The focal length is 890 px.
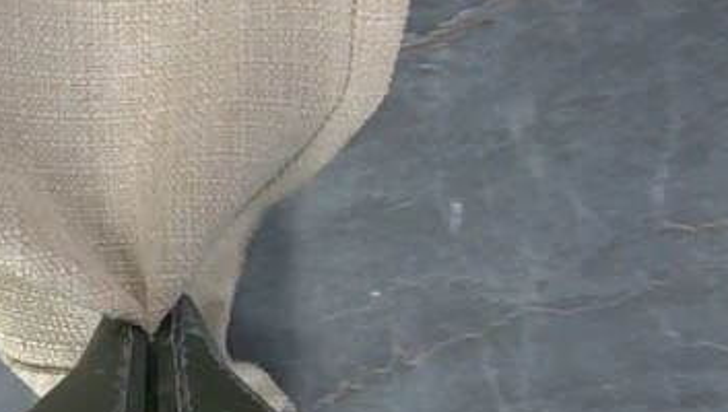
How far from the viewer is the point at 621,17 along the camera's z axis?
0.531 feet

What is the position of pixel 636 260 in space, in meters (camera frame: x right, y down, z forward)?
(0.047, 0.010, 0.174)

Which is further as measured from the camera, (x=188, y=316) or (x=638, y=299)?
(x=638, y=299)

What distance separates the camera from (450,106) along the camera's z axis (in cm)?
15.8

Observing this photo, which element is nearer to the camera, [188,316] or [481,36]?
[188,316]

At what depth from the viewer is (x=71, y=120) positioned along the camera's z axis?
0.14 metres

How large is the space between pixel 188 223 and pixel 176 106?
1.9cm

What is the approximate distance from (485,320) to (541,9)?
55mm

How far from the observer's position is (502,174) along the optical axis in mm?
164

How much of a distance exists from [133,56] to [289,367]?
0.06 m

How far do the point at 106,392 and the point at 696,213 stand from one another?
118mm

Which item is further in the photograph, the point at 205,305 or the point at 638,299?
the point at 638,299

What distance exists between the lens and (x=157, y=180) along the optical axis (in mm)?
139

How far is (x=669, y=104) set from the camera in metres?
0.17

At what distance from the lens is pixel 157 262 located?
137 mm

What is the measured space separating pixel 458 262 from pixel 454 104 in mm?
29

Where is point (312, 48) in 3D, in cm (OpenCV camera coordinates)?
(-0.9, -2.5, 14.4)

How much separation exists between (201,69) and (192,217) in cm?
2.3

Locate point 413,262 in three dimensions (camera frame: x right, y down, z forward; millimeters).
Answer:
(8, 10, 164)

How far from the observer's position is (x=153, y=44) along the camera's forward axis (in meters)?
0.14

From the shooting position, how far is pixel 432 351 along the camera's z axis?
169mm
